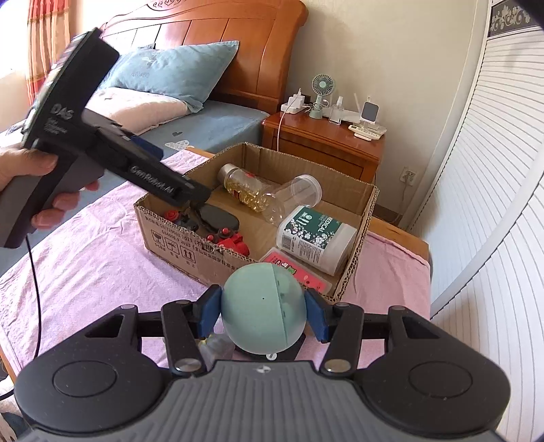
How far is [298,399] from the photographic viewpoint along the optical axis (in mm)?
45

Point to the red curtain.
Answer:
(41,37)

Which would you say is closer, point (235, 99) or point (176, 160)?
point (176, 160)

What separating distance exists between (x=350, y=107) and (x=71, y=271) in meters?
1.253

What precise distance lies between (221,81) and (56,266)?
3.753ft

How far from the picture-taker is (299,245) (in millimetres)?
287

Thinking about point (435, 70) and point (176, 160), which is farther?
point (435, 70)

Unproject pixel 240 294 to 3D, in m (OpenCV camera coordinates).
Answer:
(-0.012, 0.031, 0.125)

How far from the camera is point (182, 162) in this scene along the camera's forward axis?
1.648 feet

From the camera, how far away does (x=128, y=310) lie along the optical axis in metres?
0.083

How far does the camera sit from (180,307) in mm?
92

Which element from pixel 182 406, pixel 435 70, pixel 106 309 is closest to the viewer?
pixel 182 406

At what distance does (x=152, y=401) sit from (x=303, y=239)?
25.5 centimetres

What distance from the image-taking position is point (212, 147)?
2.538 feet

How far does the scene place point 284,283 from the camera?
127 millimetres

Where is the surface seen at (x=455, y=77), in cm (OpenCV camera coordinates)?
(87.4, -71.3, 73.6)

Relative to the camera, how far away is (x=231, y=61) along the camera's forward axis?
39.82 inches

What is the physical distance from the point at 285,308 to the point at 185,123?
939mm
